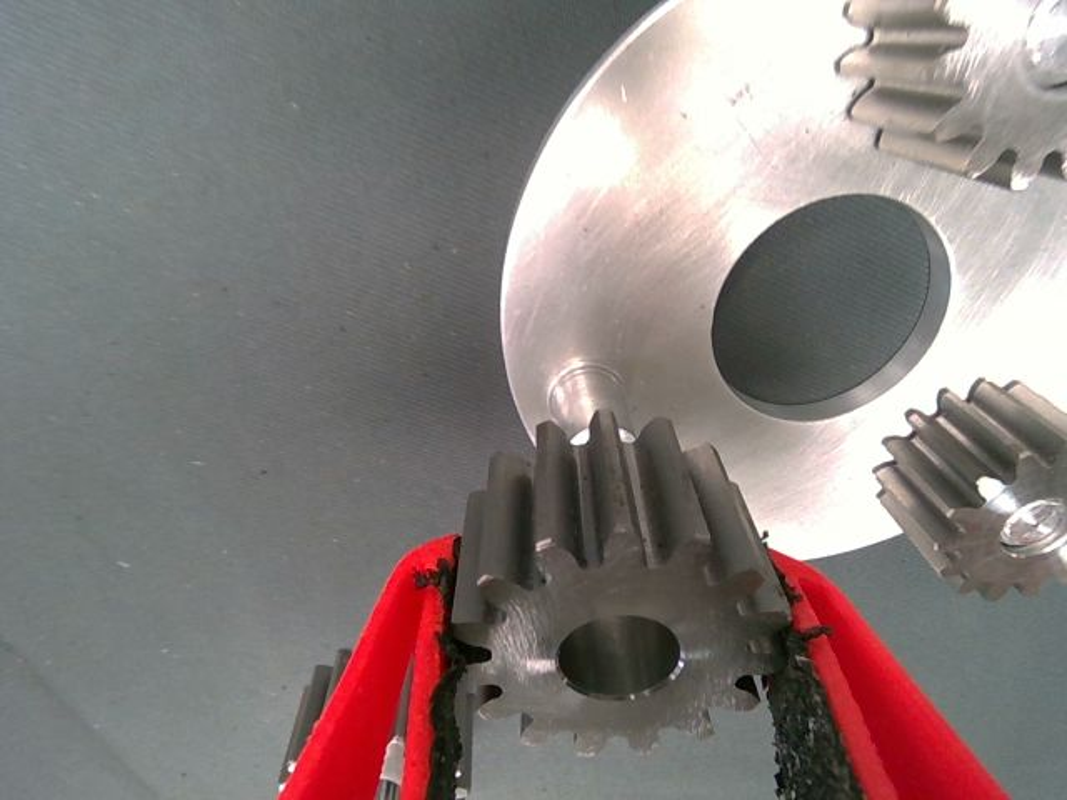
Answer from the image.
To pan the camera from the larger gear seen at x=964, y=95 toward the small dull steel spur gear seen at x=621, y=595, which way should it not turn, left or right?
right
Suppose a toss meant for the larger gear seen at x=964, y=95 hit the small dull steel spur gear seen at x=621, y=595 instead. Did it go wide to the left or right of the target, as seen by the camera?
left
